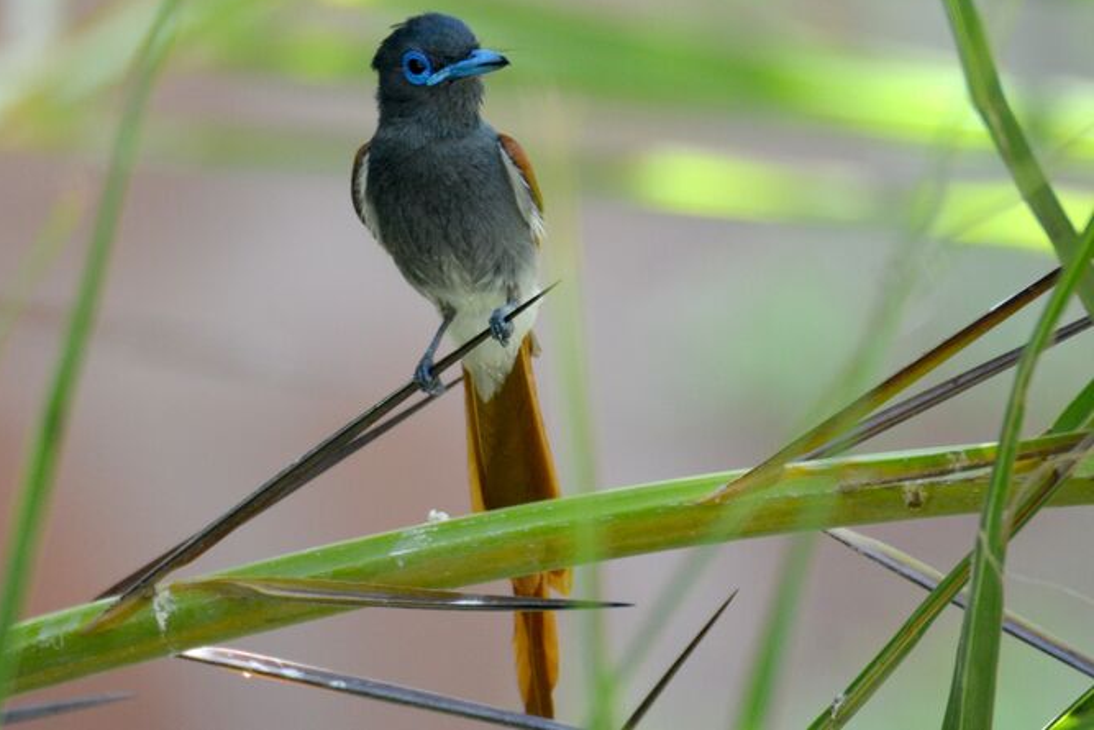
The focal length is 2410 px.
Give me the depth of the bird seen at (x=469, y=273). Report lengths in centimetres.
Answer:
I'd say 59.6 cm.
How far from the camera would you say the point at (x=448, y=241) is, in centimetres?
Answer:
That's 58.6 cm.
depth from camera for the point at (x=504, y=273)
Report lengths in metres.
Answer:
Roughly 0.603 m.
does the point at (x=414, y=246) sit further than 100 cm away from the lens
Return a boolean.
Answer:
false
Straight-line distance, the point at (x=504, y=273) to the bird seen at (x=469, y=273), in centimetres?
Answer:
I get 1.1 cm.
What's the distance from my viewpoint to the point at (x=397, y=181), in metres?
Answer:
Close to 0.578 m.
